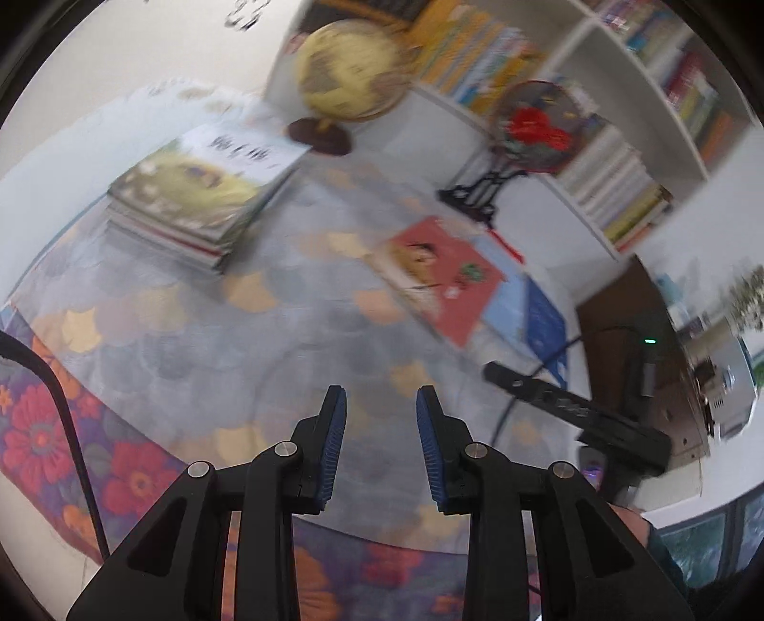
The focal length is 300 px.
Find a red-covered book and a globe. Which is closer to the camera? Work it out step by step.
Red-covered book: at (441, 274), depth ≈ 42.1 cm
Globe: at (354, 72), depth ≈ 31.4 cm
Compare the depths: 31.4 < 42.1
Closer to the camera: globe
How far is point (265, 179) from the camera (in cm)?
28.7
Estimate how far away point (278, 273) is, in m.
0.293
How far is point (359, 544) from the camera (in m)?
0.196
